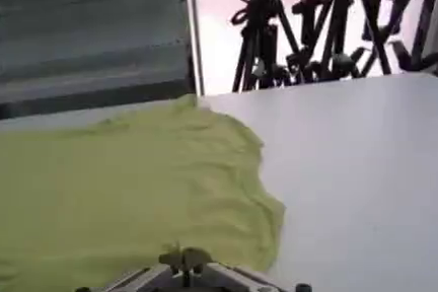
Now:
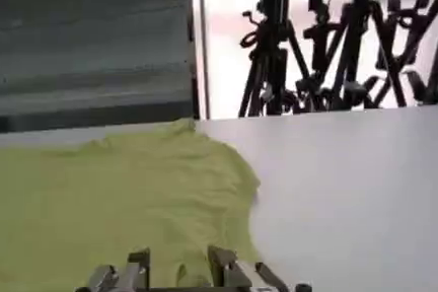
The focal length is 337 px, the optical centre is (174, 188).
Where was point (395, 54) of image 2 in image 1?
[381, 25]
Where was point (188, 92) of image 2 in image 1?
[184, 71]
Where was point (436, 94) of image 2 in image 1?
[420, 62]
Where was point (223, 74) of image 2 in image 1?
[215, 52]
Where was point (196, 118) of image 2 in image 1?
[195, 94]
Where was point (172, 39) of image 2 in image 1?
[165, 19]
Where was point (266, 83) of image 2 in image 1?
[257, 59]
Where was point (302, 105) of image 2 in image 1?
[293, 79]
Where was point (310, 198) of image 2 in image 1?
[305, 155]
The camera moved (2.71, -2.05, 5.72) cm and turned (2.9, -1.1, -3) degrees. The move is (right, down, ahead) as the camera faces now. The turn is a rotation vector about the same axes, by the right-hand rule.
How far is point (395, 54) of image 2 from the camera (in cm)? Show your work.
Match in image 1: (381, 25)
Lens distortion: small
With the camera's turn undone = (381, 25) rotated by (-2.9, 1.1, 3) degrees = (393, 55)
Parallax in x = 393 − 395 = -2 px, too small to triangulate
Estimated depth ≈ 121.6 cm
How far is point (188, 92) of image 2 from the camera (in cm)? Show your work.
Match in image 1: (184, 71)
Lens distortion: small
With the camera's turn undone = (184, 71) rotated by (-2.9, 1.1, 3) degrees = (196, 91)
Parallax in x = 196 − 188 = 8 px, too small to triangulate
Estimated depth ≈ 101.7 cm
